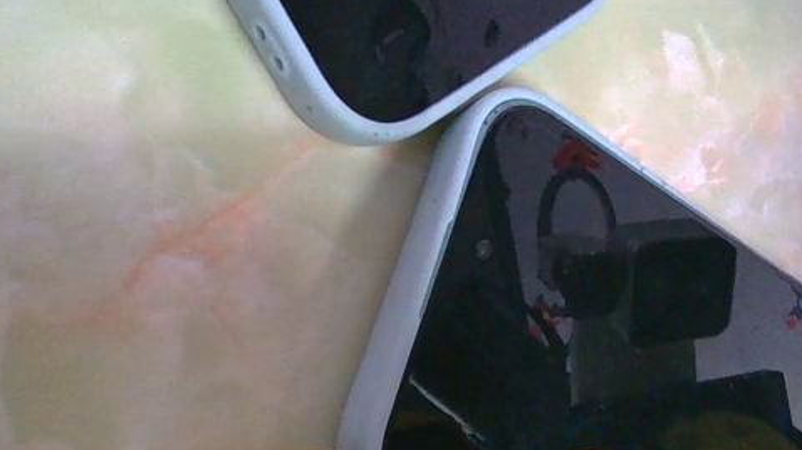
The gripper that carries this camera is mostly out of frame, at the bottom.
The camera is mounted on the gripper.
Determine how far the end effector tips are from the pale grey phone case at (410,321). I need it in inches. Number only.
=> 0.7
